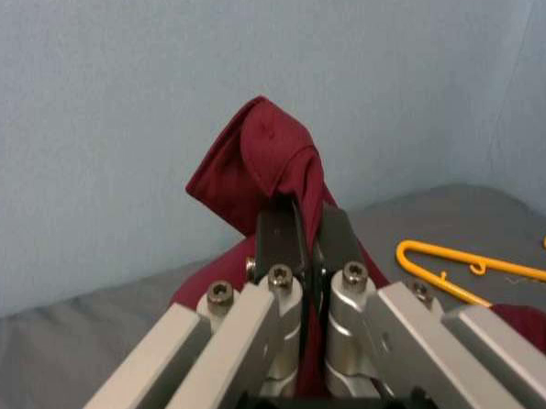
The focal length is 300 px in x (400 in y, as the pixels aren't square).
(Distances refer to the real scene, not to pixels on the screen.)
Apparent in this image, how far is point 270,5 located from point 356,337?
0.40 m

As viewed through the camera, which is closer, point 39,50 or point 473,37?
point 39,50

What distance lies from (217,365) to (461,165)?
28.18 inches

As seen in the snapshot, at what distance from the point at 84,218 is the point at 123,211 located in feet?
0.17

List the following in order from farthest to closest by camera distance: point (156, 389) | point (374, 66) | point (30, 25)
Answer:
1. point (374, 66)
2. point (30, 25)
3. point (156, 389)

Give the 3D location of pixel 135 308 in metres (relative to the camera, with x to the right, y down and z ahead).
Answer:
(-0.201, 0.114, 0.428)

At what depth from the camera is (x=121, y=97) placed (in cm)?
38.4

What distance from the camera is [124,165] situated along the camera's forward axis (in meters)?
0.41

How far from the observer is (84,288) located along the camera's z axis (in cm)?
45.9

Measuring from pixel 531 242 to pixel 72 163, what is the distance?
27.40 inches

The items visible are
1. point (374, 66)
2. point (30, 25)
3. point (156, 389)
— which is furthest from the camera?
point (374, 66)

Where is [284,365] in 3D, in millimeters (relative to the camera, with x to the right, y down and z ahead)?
(3, 36, 89)

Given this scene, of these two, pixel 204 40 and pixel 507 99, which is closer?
pixel 204 40

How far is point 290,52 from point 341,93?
10.6 centimetres

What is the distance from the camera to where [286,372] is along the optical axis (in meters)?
0.09

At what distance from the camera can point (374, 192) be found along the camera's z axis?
58.8 centimetres

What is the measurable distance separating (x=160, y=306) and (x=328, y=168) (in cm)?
32.5

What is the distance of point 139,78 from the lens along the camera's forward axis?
1.260 feet

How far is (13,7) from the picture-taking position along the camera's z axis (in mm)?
320

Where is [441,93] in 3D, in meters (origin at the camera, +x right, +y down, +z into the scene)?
(0.313, -0.155, 0.557)

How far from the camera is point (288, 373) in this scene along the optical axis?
3.60 inches

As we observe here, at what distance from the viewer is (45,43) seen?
0.34 m

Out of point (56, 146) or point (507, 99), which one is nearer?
point (56, 146)
